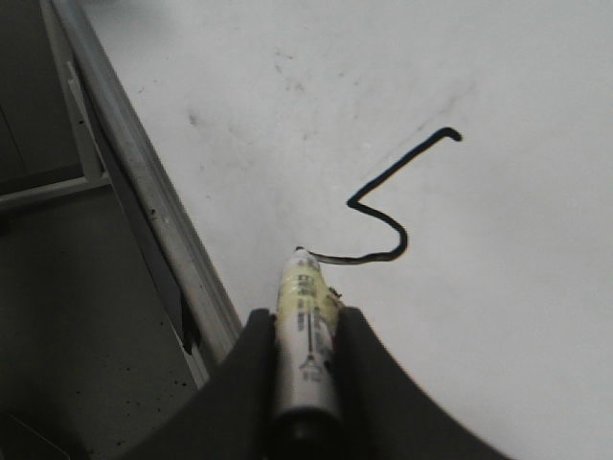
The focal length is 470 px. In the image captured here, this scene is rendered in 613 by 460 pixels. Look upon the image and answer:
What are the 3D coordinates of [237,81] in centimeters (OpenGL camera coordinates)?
(-3.8, 7.2, -24.7)

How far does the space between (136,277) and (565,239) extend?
40.87 inches

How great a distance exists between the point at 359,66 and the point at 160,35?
0.135m

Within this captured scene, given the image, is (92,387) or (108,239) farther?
(108,239)

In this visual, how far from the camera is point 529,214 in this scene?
0.561 ft

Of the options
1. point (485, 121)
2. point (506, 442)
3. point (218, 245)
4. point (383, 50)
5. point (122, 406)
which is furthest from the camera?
point (122, 406)

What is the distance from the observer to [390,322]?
7.38 inches

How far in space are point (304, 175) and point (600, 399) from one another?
0.459 ft

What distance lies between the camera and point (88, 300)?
110.6cm

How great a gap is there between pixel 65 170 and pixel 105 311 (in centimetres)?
39.0

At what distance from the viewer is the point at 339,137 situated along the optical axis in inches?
8.39

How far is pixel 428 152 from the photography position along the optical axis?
0.193 meters

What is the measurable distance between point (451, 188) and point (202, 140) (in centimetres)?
13.4

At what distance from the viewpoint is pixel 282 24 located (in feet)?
0.788

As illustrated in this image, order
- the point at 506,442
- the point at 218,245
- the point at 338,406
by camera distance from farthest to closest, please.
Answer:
1. the point at 218,245
2. the point at 506,442
3. the point at 338,406

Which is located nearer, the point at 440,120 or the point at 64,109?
the point at 440,120

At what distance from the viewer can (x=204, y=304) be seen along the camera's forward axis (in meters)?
0.226

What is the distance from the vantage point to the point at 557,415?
0.509 feet

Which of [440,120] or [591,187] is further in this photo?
[440,120]

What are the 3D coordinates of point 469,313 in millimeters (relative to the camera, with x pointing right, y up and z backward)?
(59, -35, -174)

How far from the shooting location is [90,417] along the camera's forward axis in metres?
1.025

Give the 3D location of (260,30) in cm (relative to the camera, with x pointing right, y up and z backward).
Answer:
(-2.6, 9.9, -24.6)
